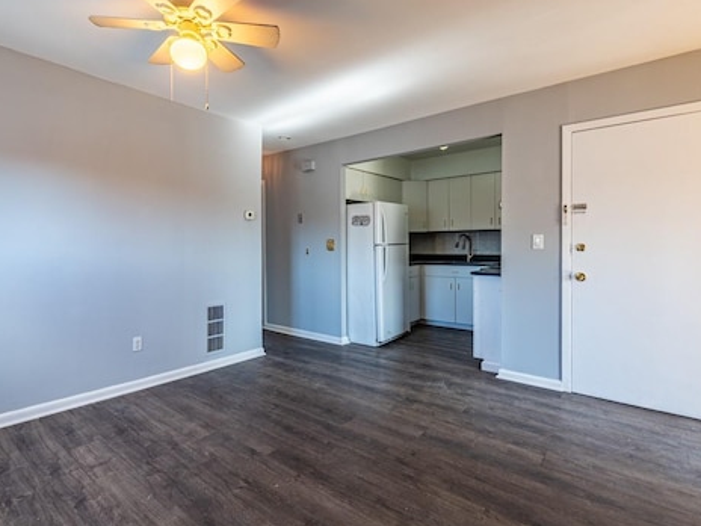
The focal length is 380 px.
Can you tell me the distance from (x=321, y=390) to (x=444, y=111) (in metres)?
3.04

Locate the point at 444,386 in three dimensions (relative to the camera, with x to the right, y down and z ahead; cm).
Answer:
(82, 111, 365)

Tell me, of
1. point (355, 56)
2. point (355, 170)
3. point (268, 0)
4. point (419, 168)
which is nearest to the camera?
point (268, 0)

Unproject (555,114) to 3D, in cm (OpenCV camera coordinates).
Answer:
(174, -130, 352)

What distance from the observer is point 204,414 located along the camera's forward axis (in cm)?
284

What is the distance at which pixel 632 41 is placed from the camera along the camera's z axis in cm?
280

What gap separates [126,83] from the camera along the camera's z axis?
3.04 metres

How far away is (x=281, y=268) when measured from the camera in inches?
217

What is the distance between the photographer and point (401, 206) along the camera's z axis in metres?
5.29

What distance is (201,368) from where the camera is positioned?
12.4ft

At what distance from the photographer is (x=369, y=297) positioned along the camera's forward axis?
16.0 ft

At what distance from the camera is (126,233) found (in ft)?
10.3

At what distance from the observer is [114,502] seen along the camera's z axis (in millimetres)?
1836

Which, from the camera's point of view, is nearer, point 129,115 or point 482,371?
point 129,115

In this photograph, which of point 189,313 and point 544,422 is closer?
point 544,422

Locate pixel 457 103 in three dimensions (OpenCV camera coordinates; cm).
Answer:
(101, -157, 384)

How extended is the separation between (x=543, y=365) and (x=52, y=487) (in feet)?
12.4

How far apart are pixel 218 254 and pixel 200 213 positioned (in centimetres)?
48

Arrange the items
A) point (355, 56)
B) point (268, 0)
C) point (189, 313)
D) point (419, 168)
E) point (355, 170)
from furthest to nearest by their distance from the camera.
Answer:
point (419, 168)
point (355, 170)
point (189, 313)
point (355, 56)
point (268, 0)

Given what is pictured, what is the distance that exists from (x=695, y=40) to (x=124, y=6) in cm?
373

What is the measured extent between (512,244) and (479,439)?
6.05 feet

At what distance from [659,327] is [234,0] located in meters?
3.69

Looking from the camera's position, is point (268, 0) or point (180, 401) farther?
point (180, 401)
